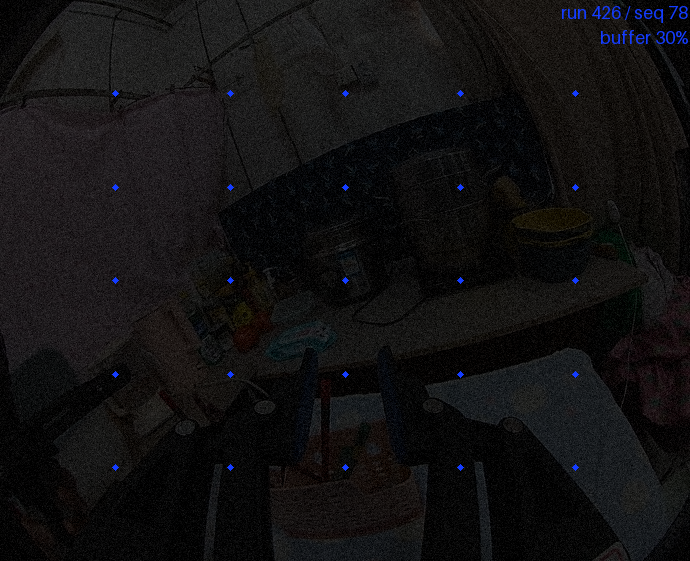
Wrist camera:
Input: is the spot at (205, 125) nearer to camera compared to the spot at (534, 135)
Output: no
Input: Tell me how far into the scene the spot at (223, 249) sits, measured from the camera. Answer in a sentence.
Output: It's roughly 1218 millimeters from the lens.
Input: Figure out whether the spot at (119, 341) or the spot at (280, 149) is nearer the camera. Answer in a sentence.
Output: The spot at (119, 341) is nearer the lens.
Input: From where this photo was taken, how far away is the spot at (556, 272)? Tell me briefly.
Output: About 498 millimeters from the camera.
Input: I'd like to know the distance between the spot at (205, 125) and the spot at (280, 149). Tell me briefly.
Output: Roughly 404 millimeters in a straight line.
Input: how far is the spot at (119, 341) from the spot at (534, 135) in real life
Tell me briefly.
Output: roughly 1454 millimeters
